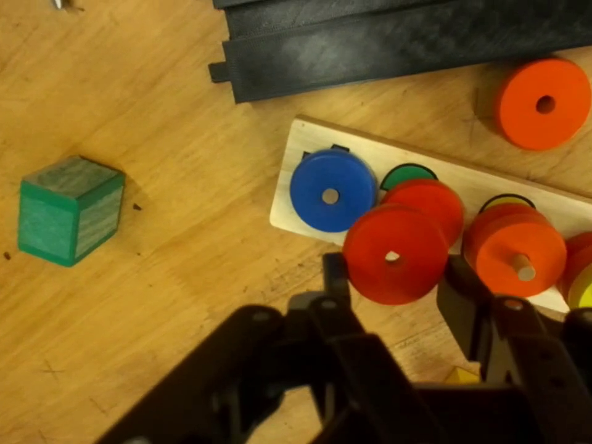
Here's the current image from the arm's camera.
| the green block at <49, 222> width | 45 millimeters |
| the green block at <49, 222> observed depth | 200 millimeters |
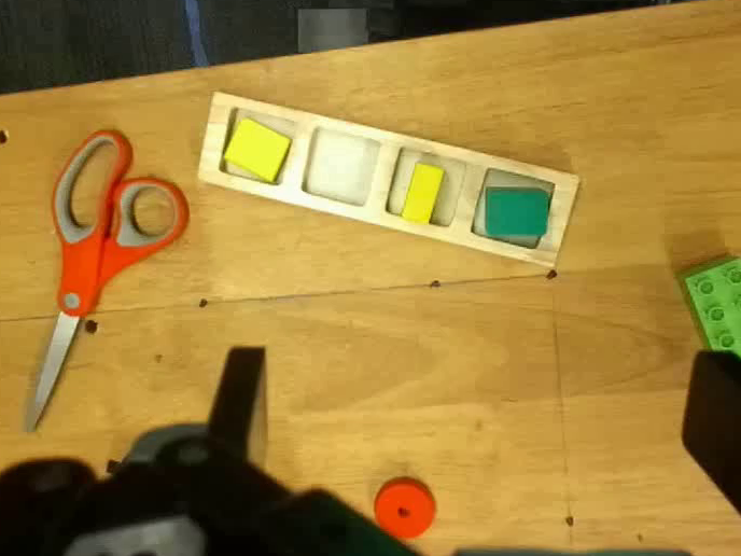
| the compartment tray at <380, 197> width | 54 millimeters |
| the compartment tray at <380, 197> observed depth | 464 millimeters |
